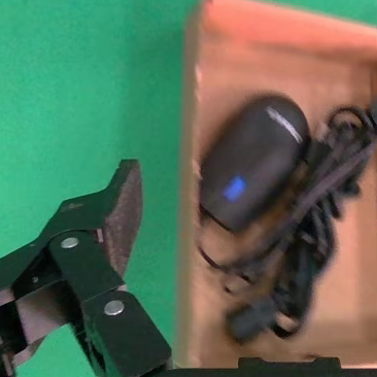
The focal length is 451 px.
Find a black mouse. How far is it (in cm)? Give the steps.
Position in the image: (253, 161)
Opposite edges: (213, 218), (290, 99)
Apparent size = sqrt((290 - 213)^2 + (218 - 99)^2) = 142 px
Real size ≈ 10.0 cm
Depth = focal length * real size / apparent size = 451 * 10.0 / 142 = 31.8 cm
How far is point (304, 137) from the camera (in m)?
0.323
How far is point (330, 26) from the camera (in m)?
0.336
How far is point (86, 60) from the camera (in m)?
0.307
